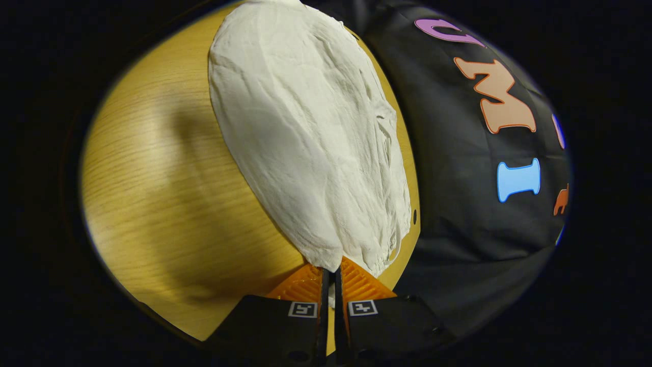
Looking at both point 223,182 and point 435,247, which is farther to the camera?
point 435,247

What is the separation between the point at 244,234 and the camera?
0.300 feet

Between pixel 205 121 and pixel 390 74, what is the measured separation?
0.794 metres

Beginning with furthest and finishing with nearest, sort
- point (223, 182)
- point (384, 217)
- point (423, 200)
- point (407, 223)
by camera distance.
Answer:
point (423, 200), point (407, 223), point (384, 217), point (223, 182)

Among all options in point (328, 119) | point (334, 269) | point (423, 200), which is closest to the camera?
point (334, 269)

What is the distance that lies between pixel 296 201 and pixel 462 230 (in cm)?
73.8

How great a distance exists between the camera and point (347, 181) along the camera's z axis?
0.524ft

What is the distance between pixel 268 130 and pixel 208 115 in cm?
4.5

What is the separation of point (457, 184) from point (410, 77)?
534mm

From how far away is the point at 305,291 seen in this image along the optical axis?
0.083 metres

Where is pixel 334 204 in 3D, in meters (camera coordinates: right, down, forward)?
(0.006, 0.016, 0.137)

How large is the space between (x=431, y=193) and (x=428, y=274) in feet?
1.569

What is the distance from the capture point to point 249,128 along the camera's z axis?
9.2 centimetres

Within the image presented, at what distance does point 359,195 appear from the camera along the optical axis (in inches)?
6.76

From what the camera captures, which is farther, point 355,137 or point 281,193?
point 355,137

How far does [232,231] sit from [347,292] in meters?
0.085

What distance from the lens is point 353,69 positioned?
15.9cm

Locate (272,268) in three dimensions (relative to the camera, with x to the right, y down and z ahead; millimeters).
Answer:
(-40, 67, 101)

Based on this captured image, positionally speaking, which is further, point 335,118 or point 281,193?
point 335,118

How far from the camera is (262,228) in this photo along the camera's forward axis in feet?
0.333

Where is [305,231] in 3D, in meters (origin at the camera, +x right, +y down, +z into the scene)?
(-0.015, 0.036, 0.114)

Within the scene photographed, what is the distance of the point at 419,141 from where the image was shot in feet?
1.781

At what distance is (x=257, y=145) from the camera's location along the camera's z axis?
0.097 metres
